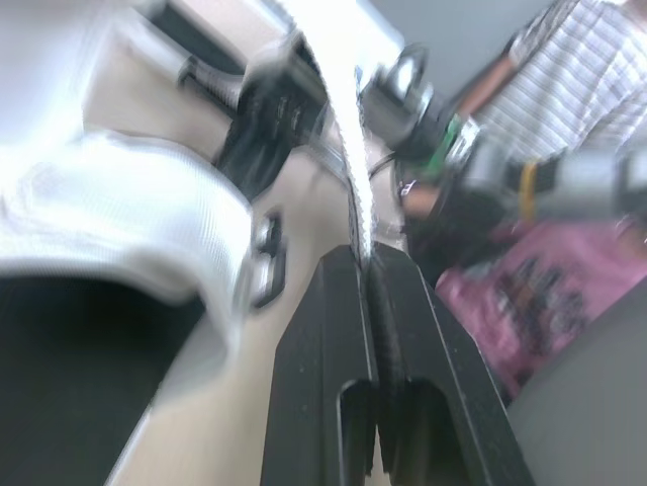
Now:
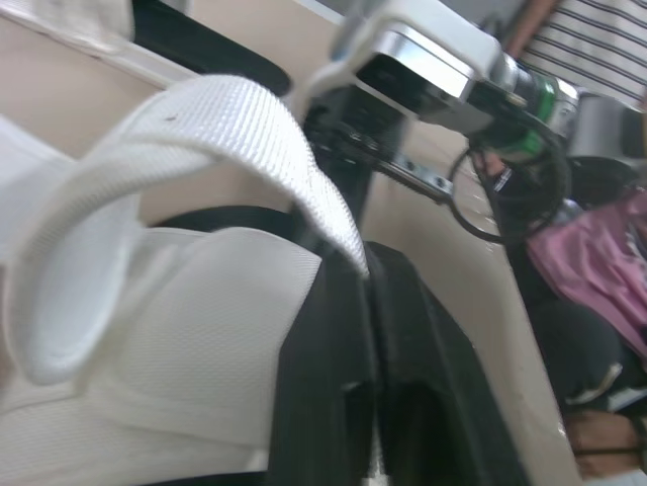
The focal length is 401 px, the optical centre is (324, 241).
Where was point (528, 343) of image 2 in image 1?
hidden
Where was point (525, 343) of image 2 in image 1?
hidden
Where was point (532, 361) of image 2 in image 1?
hidden
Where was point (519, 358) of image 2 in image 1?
hidden
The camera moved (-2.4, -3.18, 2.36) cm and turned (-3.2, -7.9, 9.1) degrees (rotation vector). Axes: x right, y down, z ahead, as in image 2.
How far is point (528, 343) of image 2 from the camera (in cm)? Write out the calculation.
Same point in image 1: hidden, so can't triangulate
Depth by eye: about 26.9 cm
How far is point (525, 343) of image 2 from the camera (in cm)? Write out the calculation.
Same point in image 1: hidden, so can't triangulate
Depth by eye: about 26.8 cm
